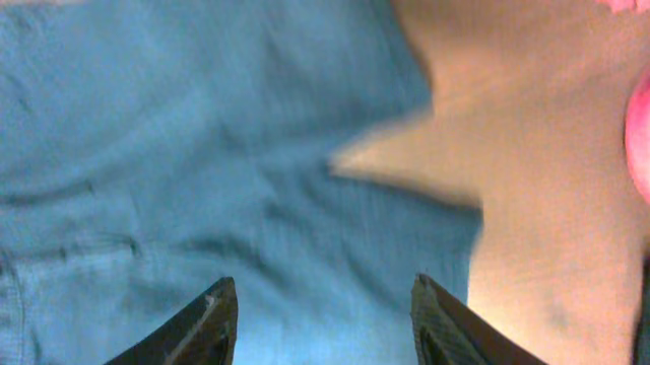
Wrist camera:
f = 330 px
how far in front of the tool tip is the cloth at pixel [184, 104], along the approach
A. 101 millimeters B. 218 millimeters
B
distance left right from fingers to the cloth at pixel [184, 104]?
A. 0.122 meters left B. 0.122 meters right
A
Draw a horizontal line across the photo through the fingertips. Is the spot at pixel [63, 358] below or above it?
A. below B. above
A
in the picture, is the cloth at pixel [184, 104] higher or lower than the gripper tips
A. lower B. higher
B
